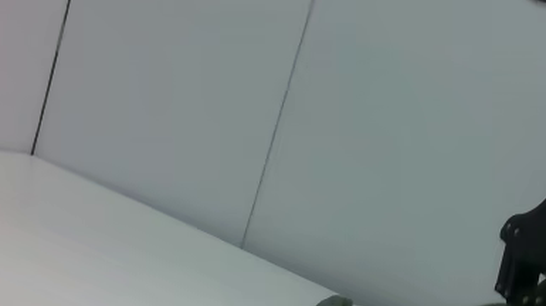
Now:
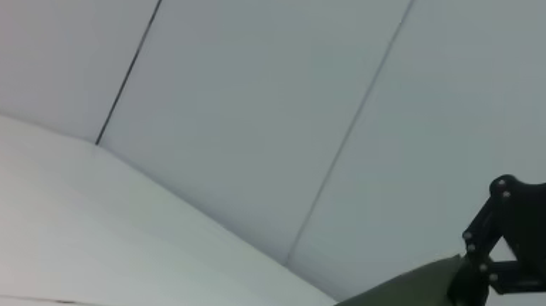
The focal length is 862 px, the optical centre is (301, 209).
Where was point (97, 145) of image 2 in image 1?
[32, 155]
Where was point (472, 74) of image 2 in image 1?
[394, 30]
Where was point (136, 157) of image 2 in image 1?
[74, 161]
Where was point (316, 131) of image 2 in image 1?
[250, 108]
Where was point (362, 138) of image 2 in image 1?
[296, 109]
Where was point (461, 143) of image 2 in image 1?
[394, 101]
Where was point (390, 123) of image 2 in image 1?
[322, 91]
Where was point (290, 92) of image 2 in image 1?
[217, 73]
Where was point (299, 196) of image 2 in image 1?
[244, 176]
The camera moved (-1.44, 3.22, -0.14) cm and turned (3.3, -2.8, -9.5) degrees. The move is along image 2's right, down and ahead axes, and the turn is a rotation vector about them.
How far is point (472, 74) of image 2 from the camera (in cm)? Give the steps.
In image 1: (394, 30)
Lens distortion: small
Corrected for the turn = (394, 30) rotated by (-3.3, 2.8, 9.5) degrees = (460, 101)
Shift in y = 101 - 74 = 27 px
Pixels from centre = 101 - 209 = -108 px
Depth = (focal length * move down - pixels from centre * move ahead) / shift = (862 * 3.22 - (-108) * (-0.14)) / 27 = (2775.64 - 15.12) / 27 = 2760.52 / 27 = 102.2 cm
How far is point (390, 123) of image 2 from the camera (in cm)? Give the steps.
In image 1: (322, 91)
Lens distortion: small
Corrected for the turn = (322, 91) rotated by (-3.3, 2.8, 9.5) degrees = (379, 149)
Shift in y = 149 - 123 = 26 px
Pixels from centre = 149 - 209 = -60 px
Depth = (focal length * move down - pixels from centre * move ahead) / shift = (862 * 3.22 - (-60) * (-0.14)) / 26 = (2775.64 - 8.4) / 26 = 2767.24 / 26 = 106.4 cm
